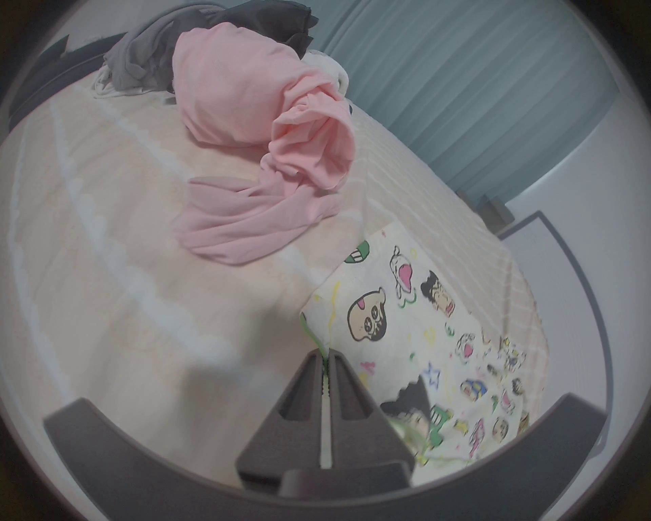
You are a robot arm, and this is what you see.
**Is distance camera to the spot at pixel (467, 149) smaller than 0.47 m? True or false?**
False

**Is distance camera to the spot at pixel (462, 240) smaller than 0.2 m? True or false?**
False

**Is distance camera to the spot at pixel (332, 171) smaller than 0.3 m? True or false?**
True

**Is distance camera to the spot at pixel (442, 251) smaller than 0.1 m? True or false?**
False

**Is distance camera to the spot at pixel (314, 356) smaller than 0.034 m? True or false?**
False

